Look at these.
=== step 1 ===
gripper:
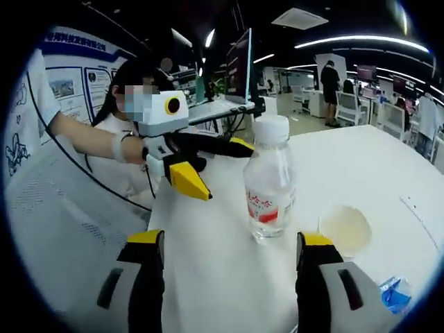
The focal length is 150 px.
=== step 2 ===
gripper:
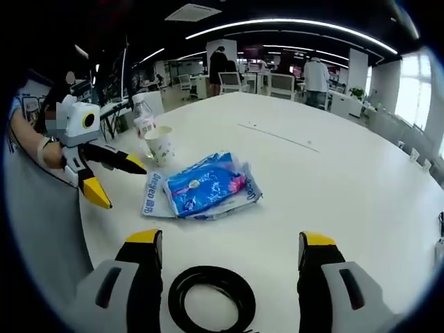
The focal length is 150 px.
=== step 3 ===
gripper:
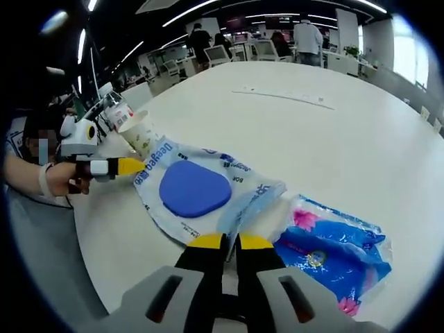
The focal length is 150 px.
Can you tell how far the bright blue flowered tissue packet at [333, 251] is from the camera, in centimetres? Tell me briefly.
Close to 8.5 cm.
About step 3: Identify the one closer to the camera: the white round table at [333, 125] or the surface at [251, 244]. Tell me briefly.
Going with the surface at [251, 244].
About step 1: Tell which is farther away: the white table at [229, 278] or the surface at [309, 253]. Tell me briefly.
The white table at [229, 278] is more distant.
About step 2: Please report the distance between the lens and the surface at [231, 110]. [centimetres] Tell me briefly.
Maybe 66.2 cm.
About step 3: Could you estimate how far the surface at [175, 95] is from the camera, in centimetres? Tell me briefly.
Close to 52.1 cm.
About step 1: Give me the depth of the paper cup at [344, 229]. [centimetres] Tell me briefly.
Somewhere near 17.4 cm.
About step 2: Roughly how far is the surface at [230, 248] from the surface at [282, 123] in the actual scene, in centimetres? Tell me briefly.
approx 49.8 cm
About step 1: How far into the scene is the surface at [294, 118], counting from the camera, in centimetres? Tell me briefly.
Looks like 338.7 cm.
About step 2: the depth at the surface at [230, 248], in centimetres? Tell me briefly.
The surface at [230, 248] sits about 18.3 cm away.
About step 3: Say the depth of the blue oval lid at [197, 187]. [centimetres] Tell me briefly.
17.8 cm.
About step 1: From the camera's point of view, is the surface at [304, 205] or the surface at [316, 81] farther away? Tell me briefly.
The more distant is the surface at [316, 81].
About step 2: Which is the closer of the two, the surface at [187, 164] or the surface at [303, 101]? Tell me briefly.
The surface at [187, 164] is nearer.
